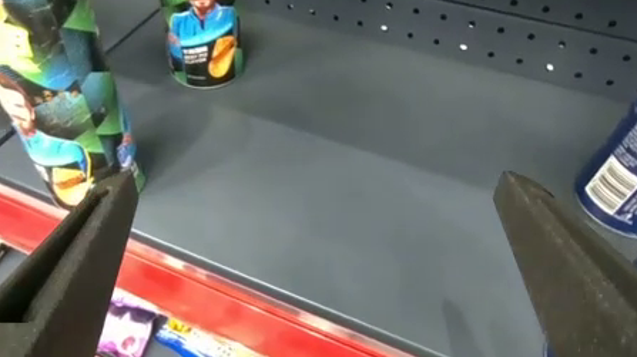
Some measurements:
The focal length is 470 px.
Operator: I'd like to know the distance between the point at x=241, y=105 and the point at x=405, y=353. (in metres) Return JSON.
Robot: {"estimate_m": 0.236}
Operator: Assess if the point at x=559, y=236 is at a larger distance from the camera than the point at x=405, y=353. Return JSON.
Robot: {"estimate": false}
Operator: Which is at a greater distance from the camera, the point at x=24, y=2 or the point at x=40, y=260? Return JSON.
Robot: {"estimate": "point at x=24, y=2"}
